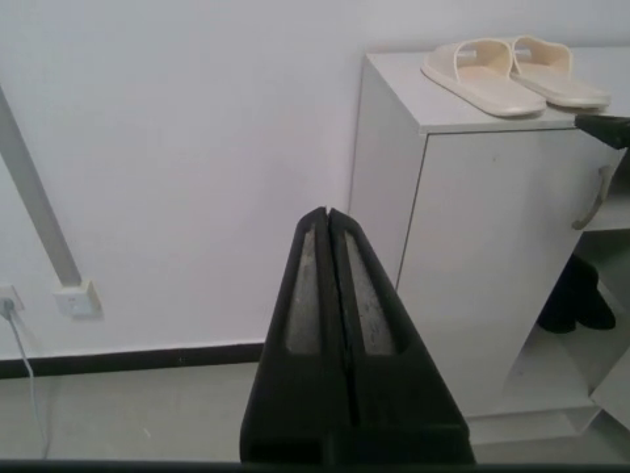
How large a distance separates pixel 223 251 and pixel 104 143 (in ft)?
0.900

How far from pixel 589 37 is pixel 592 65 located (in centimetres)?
10.3

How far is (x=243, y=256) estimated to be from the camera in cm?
80.9

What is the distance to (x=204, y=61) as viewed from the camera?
60.7 centimetres

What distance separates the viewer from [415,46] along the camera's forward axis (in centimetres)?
65.0

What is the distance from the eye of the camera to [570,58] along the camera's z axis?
527mm

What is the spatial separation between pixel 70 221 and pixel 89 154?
0.135m

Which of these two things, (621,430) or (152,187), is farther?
(621,430)

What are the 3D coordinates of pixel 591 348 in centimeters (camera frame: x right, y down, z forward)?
(53.2, 21.7, 84.6)

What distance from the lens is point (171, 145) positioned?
2.187 feet

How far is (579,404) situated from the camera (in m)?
0.870

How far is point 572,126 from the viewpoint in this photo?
46.3 cm

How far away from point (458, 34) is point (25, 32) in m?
0.607

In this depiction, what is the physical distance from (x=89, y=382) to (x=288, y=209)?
595 mm

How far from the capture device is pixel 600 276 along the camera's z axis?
0.811 m

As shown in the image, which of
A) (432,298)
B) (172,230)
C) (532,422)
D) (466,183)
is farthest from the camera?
(532,422)

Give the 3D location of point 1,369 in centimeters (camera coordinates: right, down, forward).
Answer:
(-66.7, 28.4, 87.4)

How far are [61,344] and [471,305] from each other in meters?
0.805

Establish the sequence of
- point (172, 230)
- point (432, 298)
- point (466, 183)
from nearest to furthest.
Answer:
point (466, 183), point (432, 298), point (172, 230)

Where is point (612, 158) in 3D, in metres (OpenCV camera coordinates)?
(0.334, -0.088, 0.497)

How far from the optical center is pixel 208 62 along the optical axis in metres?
0.609

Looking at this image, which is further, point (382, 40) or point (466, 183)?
point (382, 40)

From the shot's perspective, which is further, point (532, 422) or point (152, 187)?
point (532, 422)
